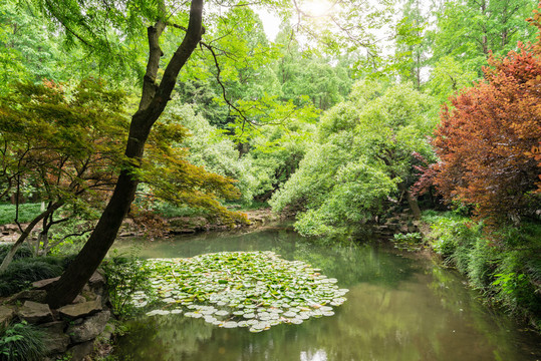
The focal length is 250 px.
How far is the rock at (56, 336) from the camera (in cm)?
227.7
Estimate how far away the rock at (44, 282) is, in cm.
274.5
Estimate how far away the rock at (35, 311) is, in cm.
229.7
